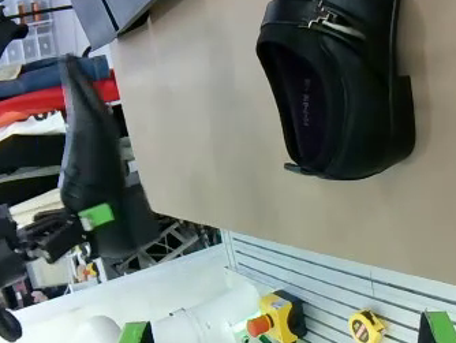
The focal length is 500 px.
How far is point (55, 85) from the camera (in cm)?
174.7
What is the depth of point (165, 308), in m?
2.119
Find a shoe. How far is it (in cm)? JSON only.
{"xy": [328, 29], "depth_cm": 33.9}
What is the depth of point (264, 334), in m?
0.988
